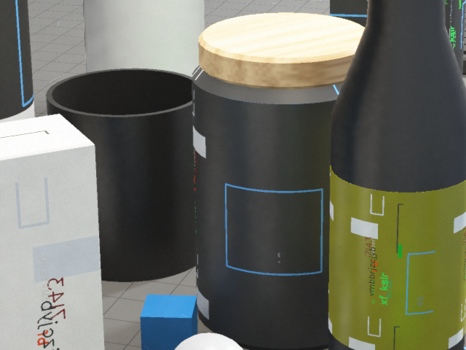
The range from the camera to the block seen at (167, 321) is 70.5 cm.
Relative to the camera, pixel (285, 233) sits at a depth of 69.1 cm.
In the real scene, the block seen at (167, 321) and the jar seen at (266, 175) are separated by 8.6 cm, point to point.
